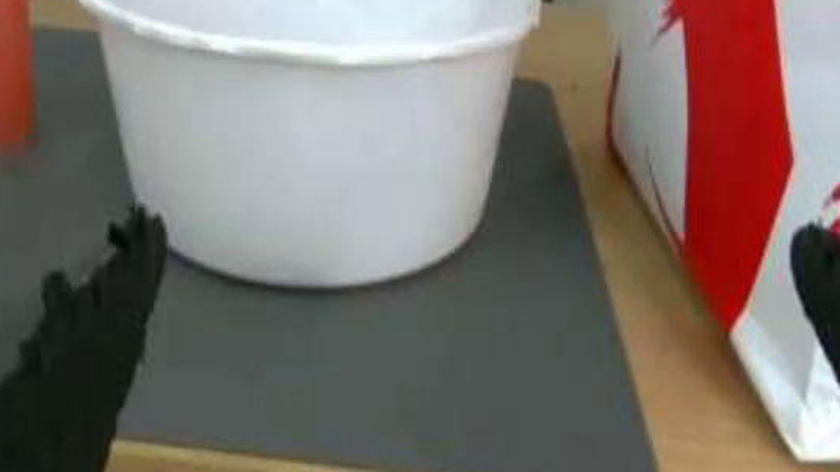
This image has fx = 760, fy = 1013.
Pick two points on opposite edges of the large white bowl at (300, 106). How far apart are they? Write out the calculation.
Actual span ≈ 18.0 cm
Opposite edges: (111, 89), (500, 125)
Span in the image = √((500 − 111)² + (125 − 89)²) = 391 px
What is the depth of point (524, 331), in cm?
35.2
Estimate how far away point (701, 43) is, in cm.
33.3
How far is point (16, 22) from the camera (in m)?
0.436
